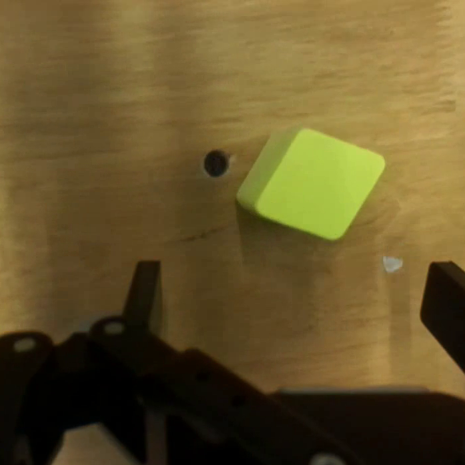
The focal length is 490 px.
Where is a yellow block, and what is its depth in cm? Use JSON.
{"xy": [320, 183], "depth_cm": 14.4}
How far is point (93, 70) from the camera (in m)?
0.163
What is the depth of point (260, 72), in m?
0.166
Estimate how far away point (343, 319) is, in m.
0.178
